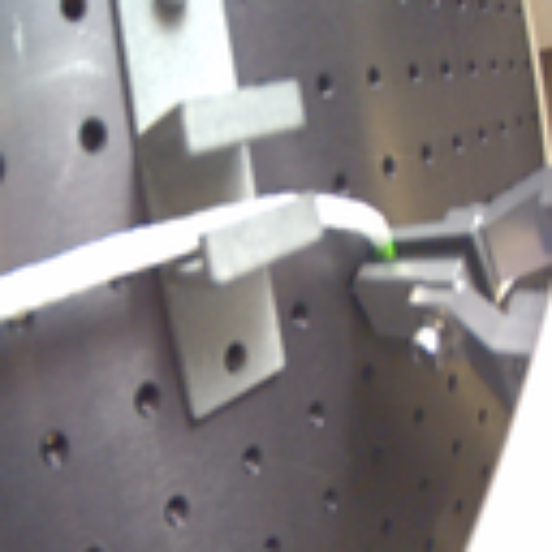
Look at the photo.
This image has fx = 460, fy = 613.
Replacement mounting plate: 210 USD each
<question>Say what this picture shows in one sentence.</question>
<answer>A white cable runs through a grey bracket on a dark perforated board, with its end by a dark grey gripper.</answer>
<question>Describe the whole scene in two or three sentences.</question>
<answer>A dark board full of holes fills most of the view, with a light grey bracket mounted on it. A white cable comes in from the left, passes through the bracket's lower clip and bends down to a small green spot near a dark grey gripper on the right. The image is fairly blurry, and there's a bright white area in the lower right corner.</answer>
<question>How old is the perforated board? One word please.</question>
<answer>Unknown</answer>
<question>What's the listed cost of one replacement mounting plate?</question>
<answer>One replacement mounting plate costs 210 USD.</answer>
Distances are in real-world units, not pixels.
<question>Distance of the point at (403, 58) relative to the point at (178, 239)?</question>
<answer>5 in</answer>
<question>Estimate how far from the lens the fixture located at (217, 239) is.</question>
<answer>3 in</answer>
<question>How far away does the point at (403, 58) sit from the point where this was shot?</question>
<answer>7 in</answer>
